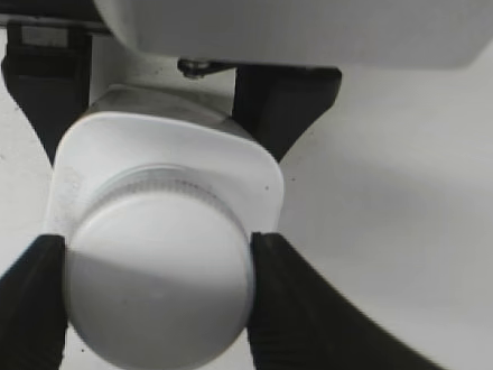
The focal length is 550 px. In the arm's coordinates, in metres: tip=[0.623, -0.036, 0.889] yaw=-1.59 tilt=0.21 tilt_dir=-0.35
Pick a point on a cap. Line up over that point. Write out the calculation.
Cap: at (159, 289)
Going straight down, the gripper lands at: (159, 277)
Gap right in the picture ≈ -0.002 m
Gap up in the picture ≈ 0.005 m (as if seen from straight overhead; perspective puts the point's pixel below the landing spot)
Picture right, in the arm's axes = (cos(yaw), sin(yaw)) = (cos(-1.59), sin(-1.59)) = (-0.019, -1.000)
Picture up, in the arm's axes = (-sin(yaw), cos(yaw)) = (1.000, -0.019)
Move = gap right × picture right + gap up × picture up = -0.002 × (-0.019, -1.000) + 0.005 × (1.000, -0.019) = (0.005, 0.002) m
Goal = tip + move = (0.623, -0.036) + (0.005, 0.002) = (0.628, -0.034) m
Distance to move = √(0.005² + 0.002²) = 0.005 m
Lined up before the move (within 0.02 m)? 0.005 < 0.02, so yes
